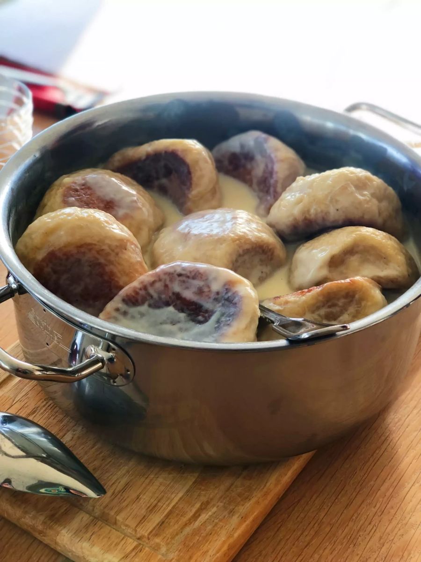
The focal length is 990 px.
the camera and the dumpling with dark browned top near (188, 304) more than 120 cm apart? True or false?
false

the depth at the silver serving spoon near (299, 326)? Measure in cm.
53.3

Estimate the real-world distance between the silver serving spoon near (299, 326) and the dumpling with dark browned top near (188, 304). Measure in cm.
6.4

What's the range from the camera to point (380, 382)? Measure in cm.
55.8

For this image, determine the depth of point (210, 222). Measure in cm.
63.4

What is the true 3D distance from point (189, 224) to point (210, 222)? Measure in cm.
1.4

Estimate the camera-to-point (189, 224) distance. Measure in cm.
63.7

